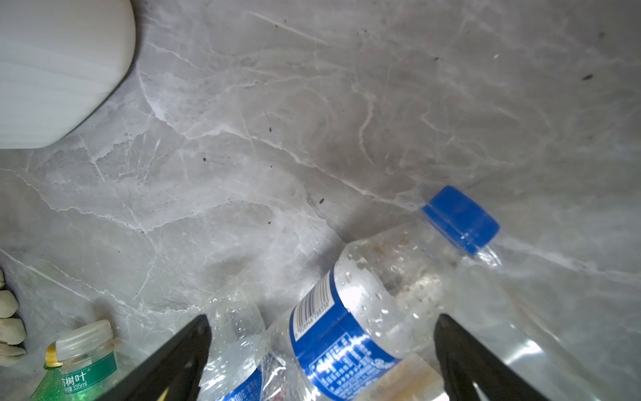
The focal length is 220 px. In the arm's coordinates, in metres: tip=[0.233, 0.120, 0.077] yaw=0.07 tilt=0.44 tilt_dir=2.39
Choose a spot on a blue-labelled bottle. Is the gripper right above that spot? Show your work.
Blue-labelled bottle: pixel (363, 305)
Where the gripper would land: (332, 302)
Gap right in the picture: about 0.016 m
Gap up in the picture: about 0.003 m
Picture right, in the arm's axes = (cos(yaw), sin(yaw)) = (cos(0.07), sin(0.07)) = (0.998, 0.070)
Picture up, in the arm's axes = (-sin(yaw), cos(yaw)) = (-0.070, 0.998)
Move = gap right * picture right + gap up * picture up = 0.016 * (0.998, 0.070) + 0.003 * (-0.070, 0.998) = (0.016, 0.004) m
Target = tip + move = (0.233, 0.120) + (0.016, 0.004) = (0.249, 0.124) m
Length of the move = sqrt(0.016^2 + 0.004^2) = 0.016 m
Lined up (within 0.02 m)? 0.016 < 0.02, so yes
